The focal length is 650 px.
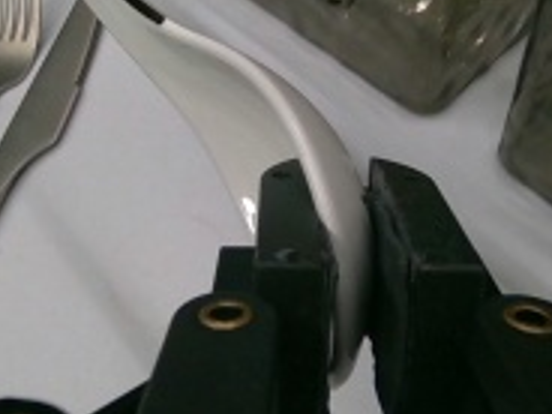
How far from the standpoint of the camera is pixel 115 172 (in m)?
0.229

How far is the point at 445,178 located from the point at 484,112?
0.099ft

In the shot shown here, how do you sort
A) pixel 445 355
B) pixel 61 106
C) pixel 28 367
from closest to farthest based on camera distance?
pixel 445 355
pixel 28 367
pixel 61 106

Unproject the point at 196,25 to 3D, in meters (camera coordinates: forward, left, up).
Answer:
(0.259, 0.032, 0.074)

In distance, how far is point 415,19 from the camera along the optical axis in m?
0.190

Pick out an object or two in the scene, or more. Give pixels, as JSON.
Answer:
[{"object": "white ceramic spoon", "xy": [187, 73]}]

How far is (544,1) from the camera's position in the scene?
150 mm

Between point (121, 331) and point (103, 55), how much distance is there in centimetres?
11.6

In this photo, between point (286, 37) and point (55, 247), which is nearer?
point (55, 247)

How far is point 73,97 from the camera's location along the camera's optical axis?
0.245 metres

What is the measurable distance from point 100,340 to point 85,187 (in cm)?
5.6

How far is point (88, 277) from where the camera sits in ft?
0.690

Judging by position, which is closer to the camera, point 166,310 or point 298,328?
point 298,328

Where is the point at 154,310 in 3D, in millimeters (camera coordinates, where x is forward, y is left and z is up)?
(202, 37, -31)

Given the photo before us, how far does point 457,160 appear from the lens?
0.214 m

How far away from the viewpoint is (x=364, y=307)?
0.306ft

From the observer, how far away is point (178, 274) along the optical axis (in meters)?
0.207

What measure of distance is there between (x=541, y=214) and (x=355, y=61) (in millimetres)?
81
